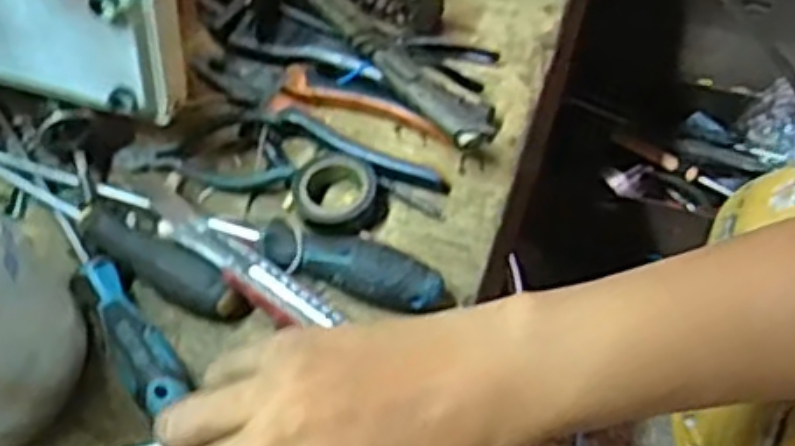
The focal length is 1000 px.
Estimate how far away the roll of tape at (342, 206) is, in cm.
61.2
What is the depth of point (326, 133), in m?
0.636
